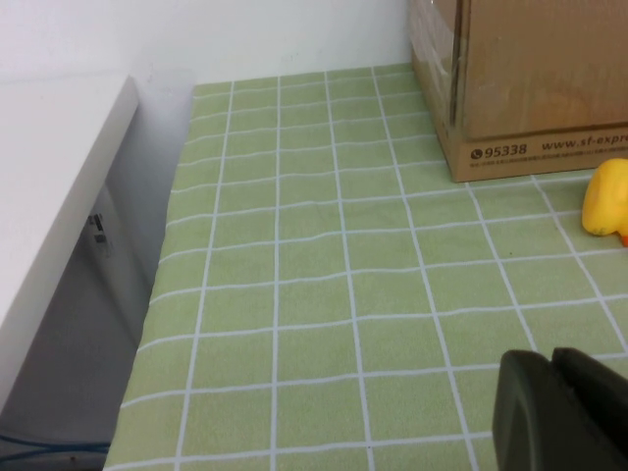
estimated 3D distance, the spot at column 57, row 356 to the spot at column 62, row 162 ... 27.0 centimetres.
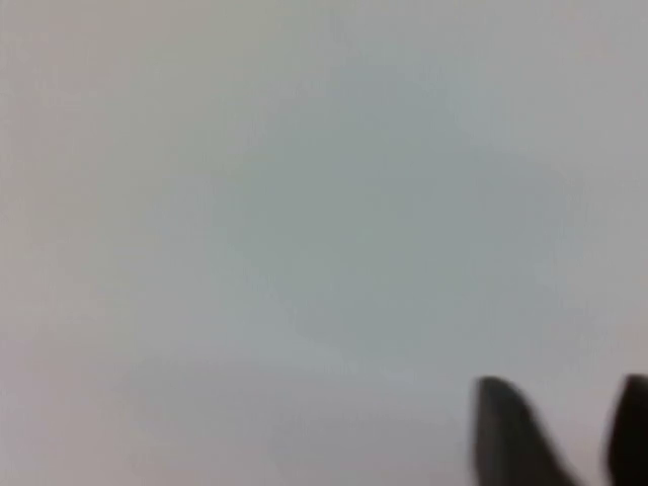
estimated 3D distance, the spot at column 276, row 104 to the spot at column 499, row 78 ... 8.4 centimetres.
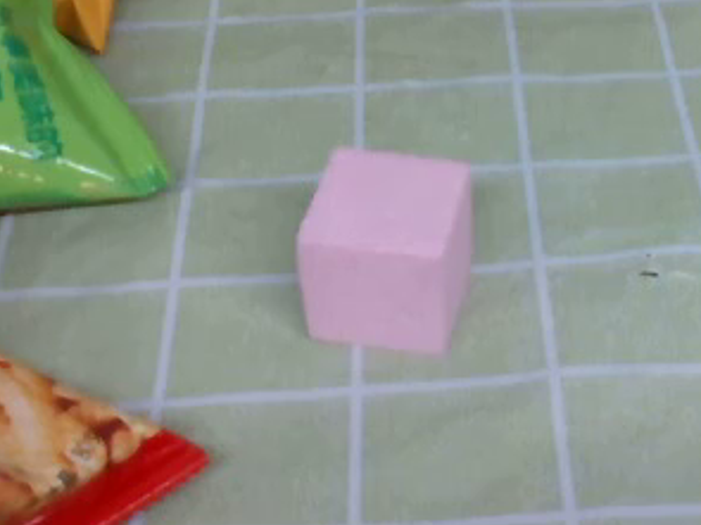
estimated 3D distance, the spot at column 22, row 393 to the spot at column 386, row 62 ... 17.3 centimetres.
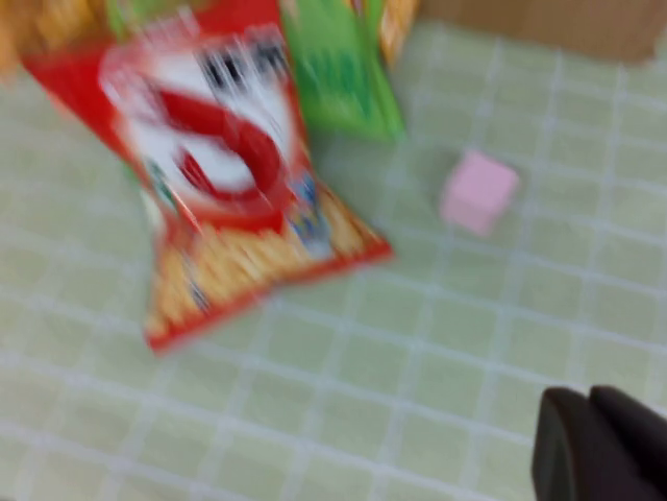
estimated 3D distance, the spot at column 20, row 200 to the spot at column 610, row 117 ... 44.0 centimetres.
